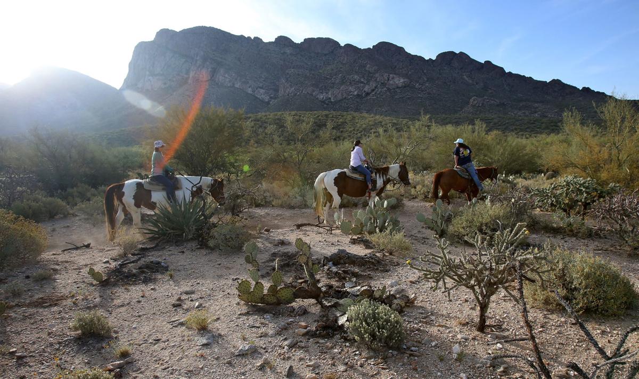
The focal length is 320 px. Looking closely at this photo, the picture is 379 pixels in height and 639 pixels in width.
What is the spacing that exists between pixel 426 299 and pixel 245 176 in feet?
47.0

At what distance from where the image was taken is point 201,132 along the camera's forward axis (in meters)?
17.2

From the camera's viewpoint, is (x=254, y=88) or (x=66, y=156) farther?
(x=254, y=88)

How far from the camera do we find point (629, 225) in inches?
254

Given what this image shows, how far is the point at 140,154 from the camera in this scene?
23.0 meters

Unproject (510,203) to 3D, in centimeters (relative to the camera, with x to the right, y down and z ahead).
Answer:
(464, 34, 773)

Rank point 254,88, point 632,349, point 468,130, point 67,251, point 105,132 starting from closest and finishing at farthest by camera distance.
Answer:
1. point 632,349
2. point 67,251
3. point 468,130
4. point 105,132
5. point 254,88

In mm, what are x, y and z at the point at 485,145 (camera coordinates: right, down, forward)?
(10286, -2708, 19781)

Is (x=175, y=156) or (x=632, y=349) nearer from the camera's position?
(x=632, y=349)

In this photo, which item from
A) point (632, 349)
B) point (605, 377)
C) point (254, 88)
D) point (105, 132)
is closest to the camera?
point (605, 377)

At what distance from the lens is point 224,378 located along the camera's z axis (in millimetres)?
2994

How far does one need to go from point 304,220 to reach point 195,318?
6.95 metres

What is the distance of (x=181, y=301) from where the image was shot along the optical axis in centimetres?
468

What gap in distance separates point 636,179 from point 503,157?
7.80 metres

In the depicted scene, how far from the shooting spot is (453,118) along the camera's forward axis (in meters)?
42.0

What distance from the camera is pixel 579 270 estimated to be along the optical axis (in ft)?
13.0

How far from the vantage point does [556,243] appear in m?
6.76

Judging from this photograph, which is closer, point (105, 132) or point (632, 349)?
point (632, 349)

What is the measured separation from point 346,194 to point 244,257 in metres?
4.10

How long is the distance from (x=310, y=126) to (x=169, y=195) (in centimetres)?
1129

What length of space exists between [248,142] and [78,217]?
9514 millimetres

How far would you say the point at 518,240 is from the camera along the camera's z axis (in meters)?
3.13

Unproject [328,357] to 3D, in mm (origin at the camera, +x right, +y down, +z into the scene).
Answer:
(88, 1686, 3207)
